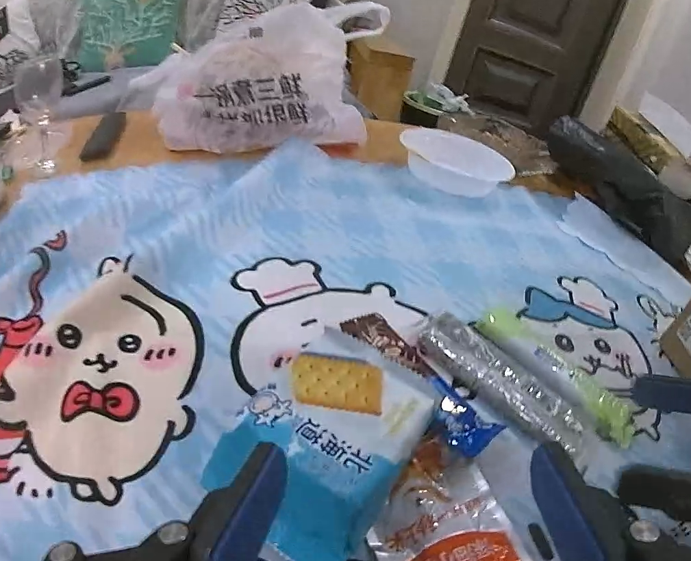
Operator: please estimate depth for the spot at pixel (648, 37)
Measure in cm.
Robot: about 150.7 centimetres
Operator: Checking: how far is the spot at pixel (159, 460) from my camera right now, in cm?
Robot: about 18.0 centimetres
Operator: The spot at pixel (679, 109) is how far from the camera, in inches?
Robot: about 57.2 inches
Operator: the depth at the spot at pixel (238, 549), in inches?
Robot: about 3.0 inches
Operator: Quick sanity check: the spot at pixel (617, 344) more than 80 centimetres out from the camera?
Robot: no
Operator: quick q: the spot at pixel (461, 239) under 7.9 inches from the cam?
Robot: no
